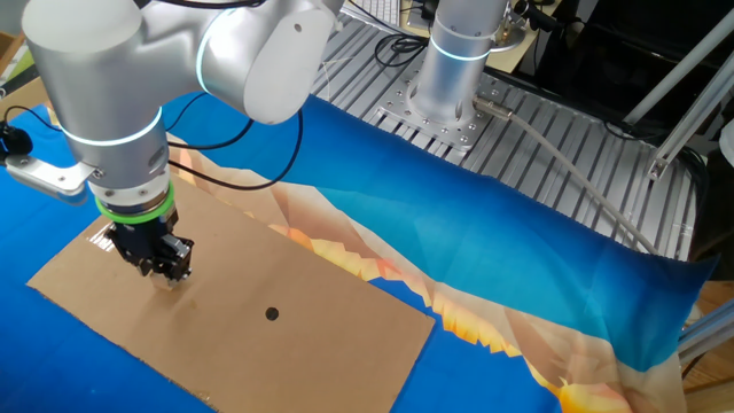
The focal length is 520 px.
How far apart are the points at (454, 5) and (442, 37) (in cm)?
7.2
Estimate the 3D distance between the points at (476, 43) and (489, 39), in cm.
2.8
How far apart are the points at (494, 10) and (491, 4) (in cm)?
2.0
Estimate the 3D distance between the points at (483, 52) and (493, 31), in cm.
4.4
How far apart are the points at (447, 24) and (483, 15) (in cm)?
7.0
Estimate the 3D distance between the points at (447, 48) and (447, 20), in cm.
5.7
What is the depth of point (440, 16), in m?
0.99
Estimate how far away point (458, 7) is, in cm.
94.6
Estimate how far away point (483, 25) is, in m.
0.96
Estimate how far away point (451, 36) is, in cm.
99.0
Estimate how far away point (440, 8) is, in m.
0.99
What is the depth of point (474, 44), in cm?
99.1
